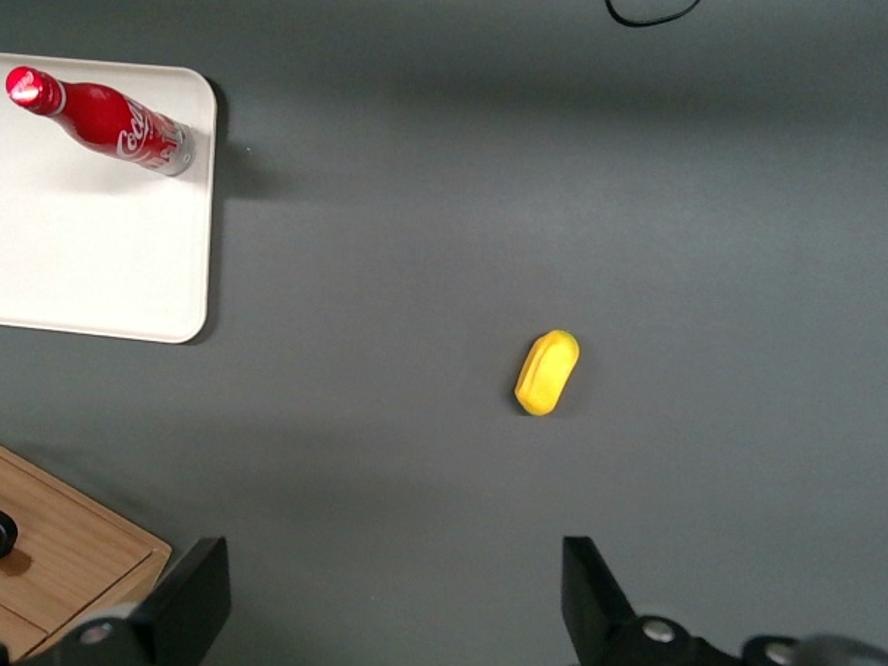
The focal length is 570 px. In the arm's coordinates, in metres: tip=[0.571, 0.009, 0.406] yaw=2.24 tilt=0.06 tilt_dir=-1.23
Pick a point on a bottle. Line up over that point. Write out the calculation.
Bottle: at (96, 113)
Spot straight below the gripper: (439, 360)
Error right in the image ~ -0.253 m
Error up in the image ~ 0.212 m
Image right, in the arm's axes = (cos(yaw), sin(yaw)) = (cos(2.24), sin(2.24)) = (-0.620, 0.784)
Image up, in the arm's axes = (-sin(yaw), cos(yaw)) = (-0.784, -0.620)
Move = error right * image right + error up * image up = -0.253 * (-0.620, 0.784) + 0.212 * (-0.784, -0.620) = (-0.009, -0.330) m
New position = tip + move = (0.571, 0.009) + (-0.009, -0.330) = (0.562, -0.321) m
Length of the move = sqrt((-0.009)**2 + (-0.330)**2) = 0.330 m
Lined up to begin with (within 0.02 m)? 0.330 >= 0.02, so no
